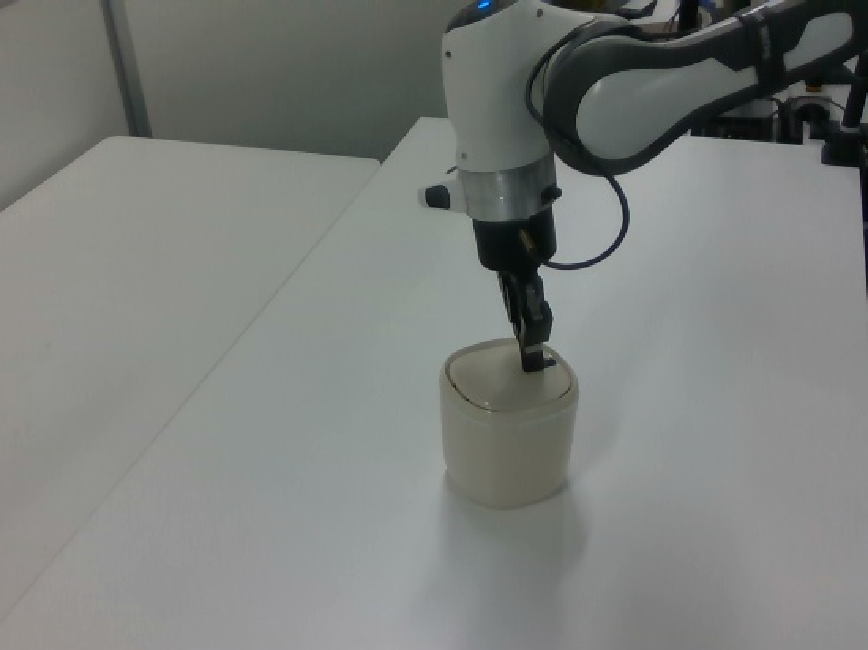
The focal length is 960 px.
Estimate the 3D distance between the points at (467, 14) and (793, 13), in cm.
24.7
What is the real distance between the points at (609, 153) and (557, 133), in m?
0.043
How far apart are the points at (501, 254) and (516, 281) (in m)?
0.031
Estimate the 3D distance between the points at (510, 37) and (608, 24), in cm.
8.1
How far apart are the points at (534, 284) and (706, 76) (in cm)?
25.0
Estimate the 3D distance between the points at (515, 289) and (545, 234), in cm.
6.2
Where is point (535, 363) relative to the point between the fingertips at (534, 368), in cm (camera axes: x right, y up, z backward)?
-0.1, 0.5, 1.6
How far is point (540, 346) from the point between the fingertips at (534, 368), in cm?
3.0
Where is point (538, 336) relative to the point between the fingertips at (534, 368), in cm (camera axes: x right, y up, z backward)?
-0.5, 3.0, 5.2
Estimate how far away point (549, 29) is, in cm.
79.5
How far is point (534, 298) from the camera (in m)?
0.897
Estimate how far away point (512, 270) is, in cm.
89.0
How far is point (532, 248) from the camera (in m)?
0.880
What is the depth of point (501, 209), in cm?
85.3
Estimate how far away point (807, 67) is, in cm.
71.4
